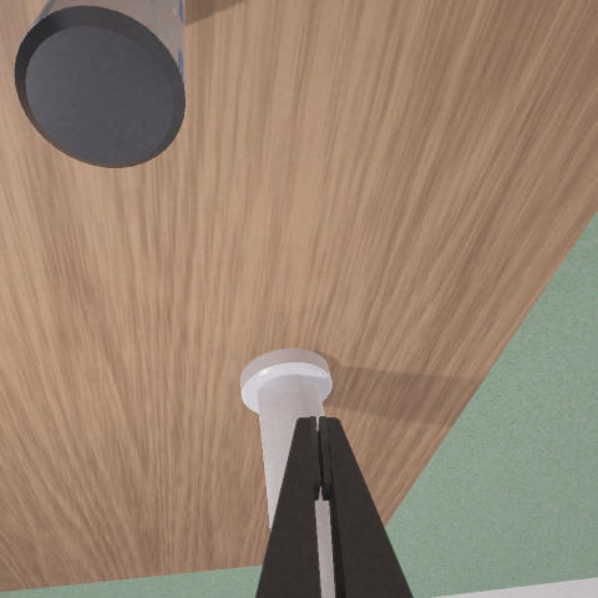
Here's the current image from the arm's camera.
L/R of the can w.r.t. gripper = left
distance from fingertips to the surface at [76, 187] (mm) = 271
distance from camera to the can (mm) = 159
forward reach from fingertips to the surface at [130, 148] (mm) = 94
